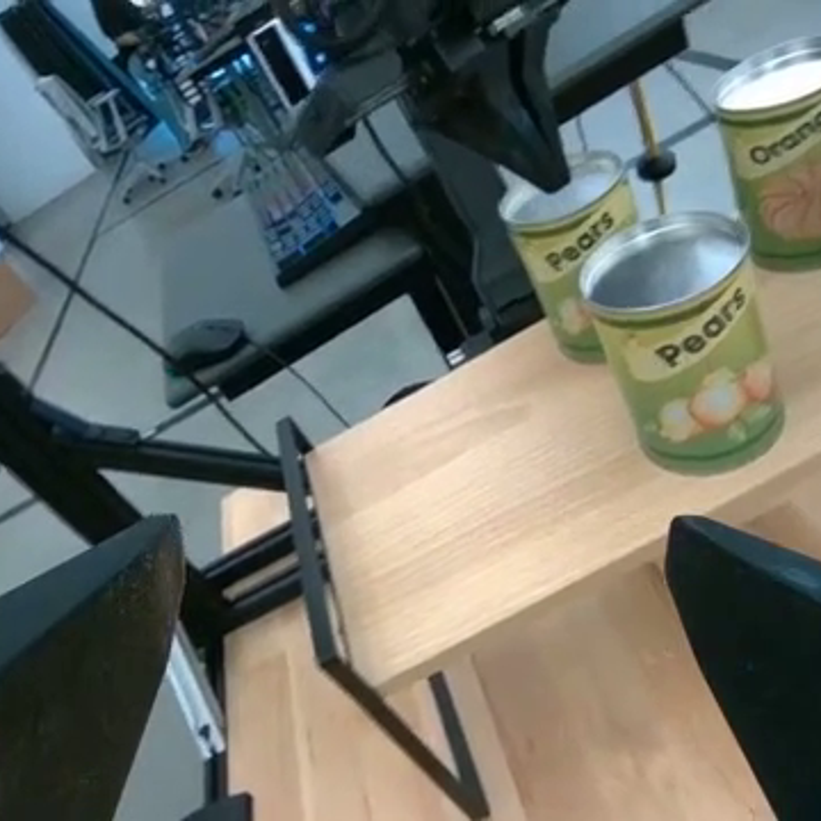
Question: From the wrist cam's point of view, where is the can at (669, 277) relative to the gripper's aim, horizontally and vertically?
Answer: 11.1 centimeters to the right; 0.4 centimeters up.

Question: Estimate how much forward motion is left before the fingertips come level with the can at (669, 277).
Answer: 20.2 centimeters.

